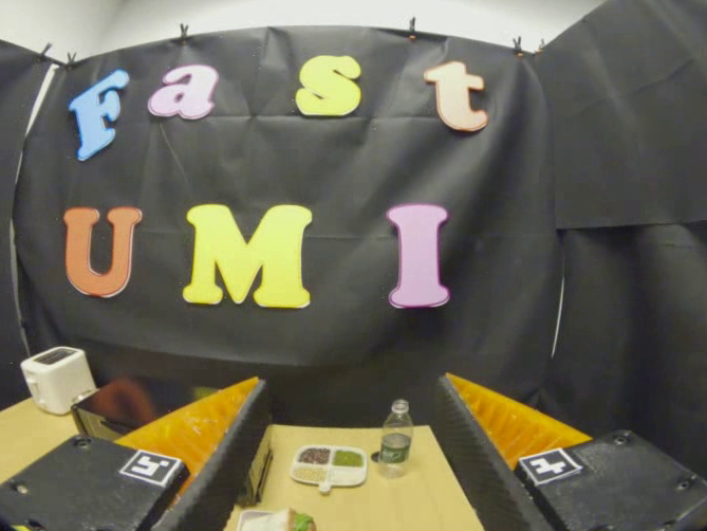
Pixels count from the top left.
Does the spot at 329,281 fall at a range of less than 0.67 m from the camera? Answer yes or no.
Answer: No.
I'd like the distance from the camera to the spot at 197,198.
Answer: 0.847 m.
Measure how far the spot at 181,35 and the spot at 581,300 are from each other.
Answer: 1.568 m.
